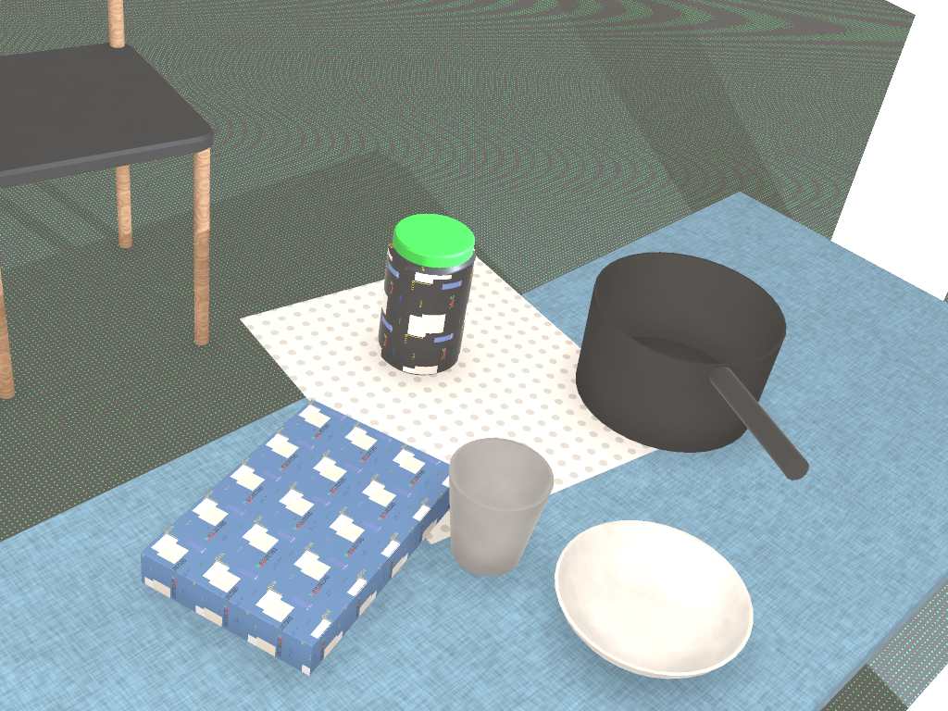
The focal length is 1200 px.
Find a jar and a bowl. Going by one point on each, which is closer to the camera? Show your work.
Jar: pixel (426, 293), depth ≈ 118.8 cm
Bowl: pixel (653, 599), depth ≈ 104.9 cm
Compare the depths: 104.9 < 118.8
Closer to the camera: bowl
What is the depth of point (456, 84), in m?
3.482
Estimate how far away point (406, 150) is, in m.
3.120
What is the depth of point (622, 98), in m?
3.567
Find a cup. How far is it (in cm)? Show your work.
Pixel: (499, 486)
Edges: (501, 439), (501, 574)
Span in pixels = 574 - 439 = 135 px
Actual span ≈ 11.8 cm
Depth = focal length · actual span / span in pixels = 1200 · 11.8 / 135 = 104.9 cm
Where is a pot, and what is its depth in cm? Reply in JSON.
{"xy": [689, 329], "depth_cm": 135.2}
